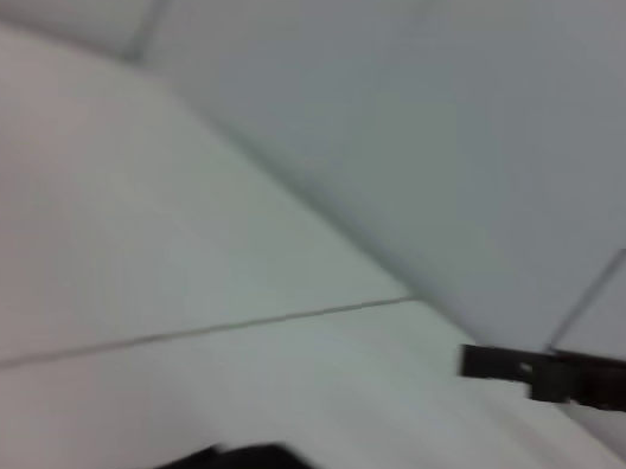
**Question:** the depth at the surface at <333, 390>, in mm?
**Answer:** ~580 mm

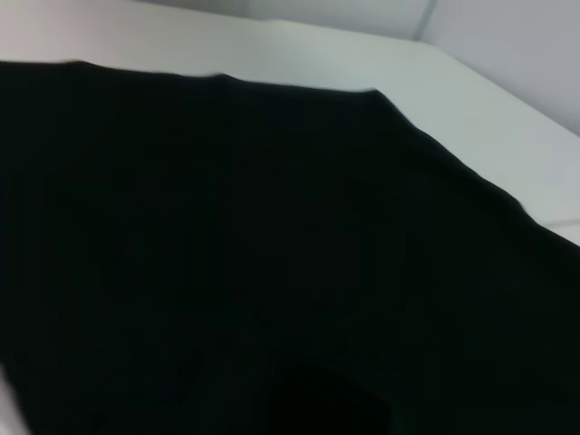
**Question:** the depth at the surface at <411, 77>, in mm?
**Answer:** ~866 mm

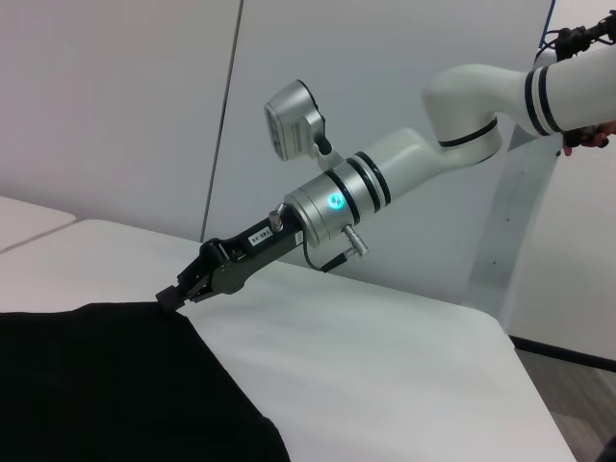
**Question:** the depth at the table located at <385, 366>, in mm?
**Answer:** ~554 mm

